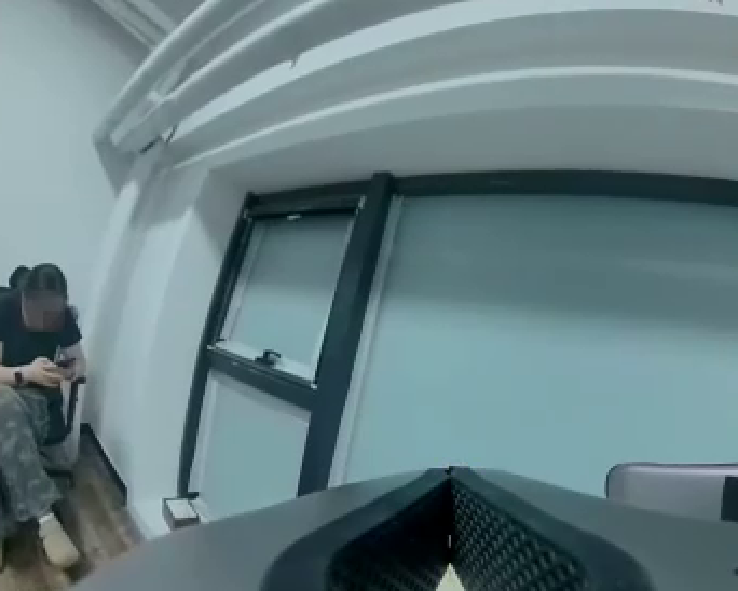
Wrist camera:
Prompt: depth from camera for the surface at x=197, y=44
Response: The camera is 1.039 m from the surface at x=197, y=44.

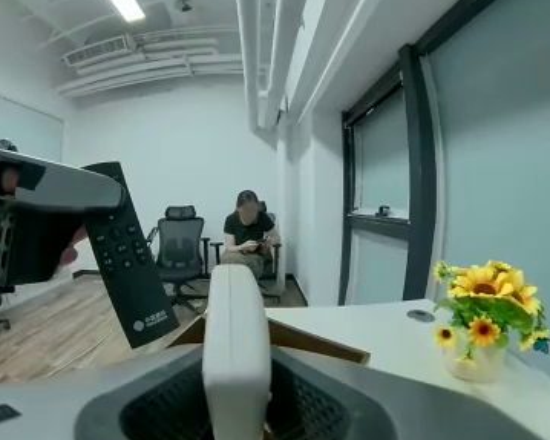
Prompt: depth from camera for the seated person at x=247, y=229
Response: The camera is 1.954 m from the seated person at x=247, y=229.

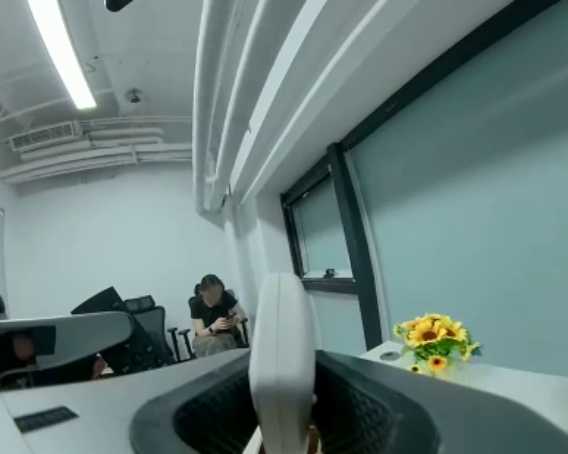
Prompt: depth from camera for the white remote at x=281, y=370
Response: The camera is 0.070 m from the white remote at x=281, y=370.

